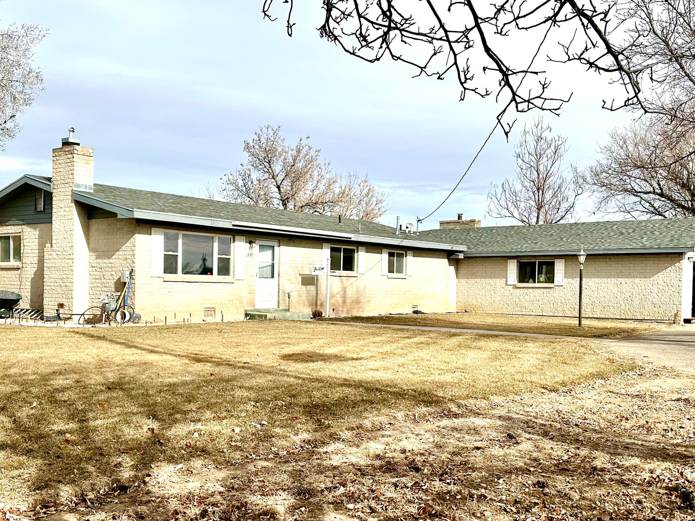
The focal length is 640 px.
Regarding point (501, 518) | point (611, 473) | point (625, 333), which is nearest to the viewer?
point (501, 518)

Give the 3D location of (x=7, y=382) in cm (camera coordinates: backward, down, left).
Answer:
(-746, 145, 403)

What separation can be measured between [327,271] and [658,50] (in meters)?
13.5

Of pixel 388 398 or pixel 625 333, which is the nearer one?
pixel 388 398

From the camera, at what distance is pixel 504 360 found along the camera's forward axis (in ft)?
33.8

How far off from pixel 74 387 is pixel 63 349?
3.75m

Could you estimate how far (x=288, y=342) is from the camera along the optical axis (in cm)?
1277

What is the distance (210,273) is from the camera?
1843 cm

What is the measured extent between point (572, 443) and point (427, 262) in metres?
21.2

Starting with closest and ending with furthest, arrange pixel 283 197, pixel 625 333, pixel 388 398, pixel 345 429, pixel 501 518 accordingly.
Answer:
pixel 501 518
pixel 345 429
pixel 388 398
pixel 625 333
pixel 283 197

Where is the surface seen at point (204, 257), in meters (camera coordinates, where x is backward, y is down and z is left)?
(-18.29, -0.07, 4.10)

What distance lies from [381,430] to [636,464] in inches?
82.3

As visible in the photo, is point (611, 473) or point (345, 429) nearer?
point (611, 473)

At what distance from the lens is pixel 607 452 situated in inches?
195

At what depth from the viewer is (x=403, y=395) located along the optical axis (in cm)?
720

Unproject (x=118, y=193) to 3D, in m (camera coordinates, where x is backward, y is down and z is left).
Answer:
(-18.22, -1.87, 6.49)

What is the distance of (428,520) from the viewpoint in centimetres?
349

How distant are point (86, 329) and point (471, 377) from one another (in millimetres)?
9933

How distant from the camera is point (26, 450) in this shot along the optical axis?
15.9 ft

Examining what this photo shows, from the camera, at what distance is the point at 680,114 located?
9.20 metres

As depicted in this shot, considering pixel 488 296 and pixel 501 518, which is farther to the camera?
pixel 488 296

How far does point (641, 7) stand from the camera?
353 inches

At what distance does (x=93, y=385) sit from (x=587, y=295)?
69.1 feet
